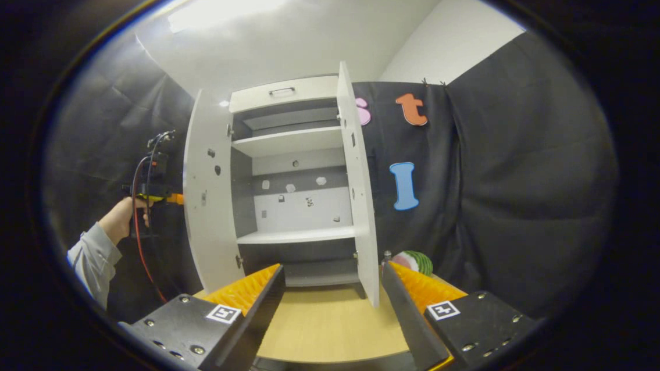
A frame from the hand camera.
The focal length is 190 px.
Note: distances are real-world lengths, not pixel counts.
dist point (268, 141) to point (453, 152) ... 103.5 cm.
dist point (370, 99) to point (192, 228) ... 120.7 cm.
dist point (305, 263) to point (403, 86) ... 139.6 cm.
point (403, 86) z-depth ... 104.7 cm.
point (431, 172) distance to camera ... 97.6 cm.
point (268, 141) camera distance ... 72.9 cm.
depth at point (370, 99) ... 107.5 cm.
